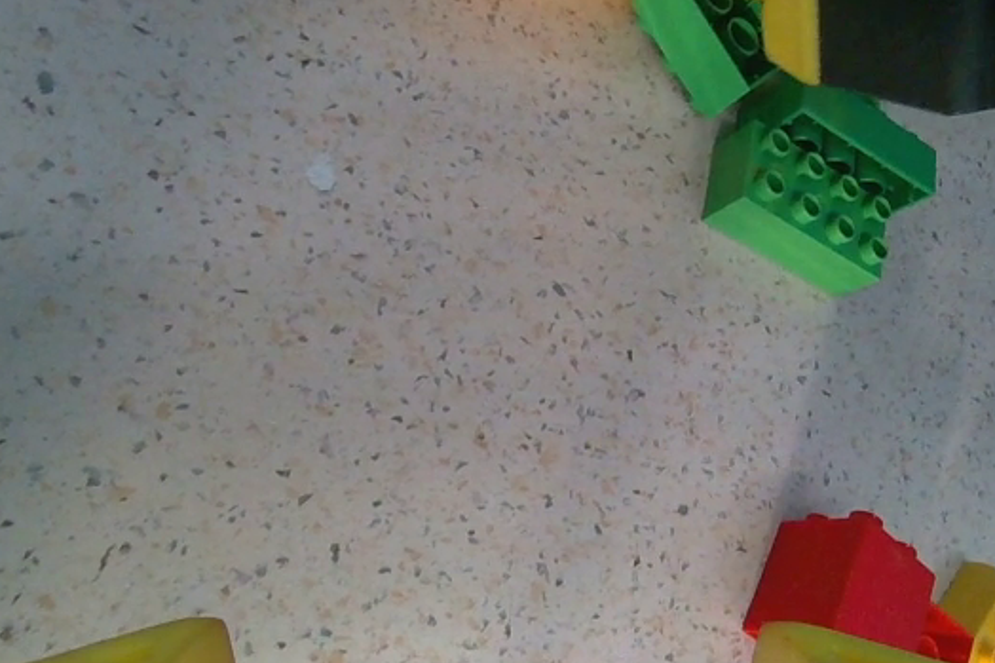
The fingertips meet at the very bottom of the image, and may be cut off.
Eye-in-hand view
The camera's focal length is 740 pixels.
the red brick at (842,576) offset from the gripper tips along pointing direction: 9.1 centimetres
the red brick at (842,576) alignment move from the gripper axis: right: 9.6 centimetres and down: 6.4 centimetres
